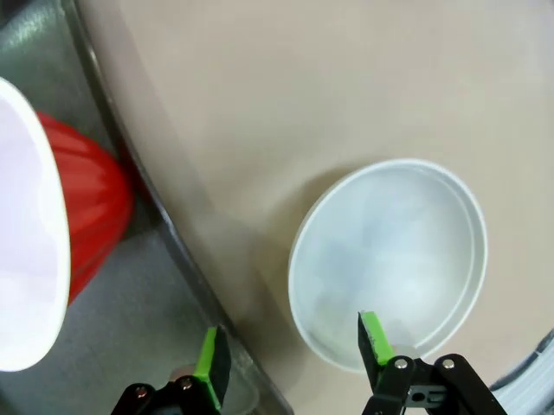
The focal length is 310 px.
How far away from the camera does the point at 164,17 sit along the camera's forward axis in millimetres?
135

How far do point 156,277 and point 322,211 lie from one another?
0.098 metres

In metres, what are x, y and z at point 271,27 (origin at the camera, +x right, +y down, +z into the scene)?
(0.001, -0.101, 0.149)

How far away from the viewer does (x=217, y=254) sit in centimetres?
16.6

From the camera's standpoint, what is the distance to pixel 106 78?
13.5 cm

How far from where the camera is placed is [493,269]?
217 mm

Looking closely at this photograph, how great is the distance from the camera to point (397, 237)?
0.562ft

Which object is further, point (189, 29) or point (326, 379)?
point (326, 379)

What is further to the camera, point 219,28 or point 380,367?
point 219,28

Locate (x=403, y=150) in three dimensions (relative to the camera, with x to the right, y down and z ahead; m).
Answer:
(0.083, -0.040, 0.180)

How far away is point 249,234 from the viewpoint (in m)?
0.168

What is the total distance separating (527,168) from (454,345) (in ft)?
0.561

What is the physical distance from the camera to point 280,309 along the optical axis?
7.03 inches

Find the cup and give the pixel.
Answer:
[86,216]

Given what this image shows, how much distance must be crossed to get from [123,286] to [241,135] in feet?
0.350

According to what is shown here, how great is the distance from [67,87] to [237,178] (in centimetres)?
10.9

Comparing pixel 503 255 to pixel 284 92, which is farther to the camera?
pixel 503 255

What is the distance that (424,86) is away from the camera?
176 millimetres
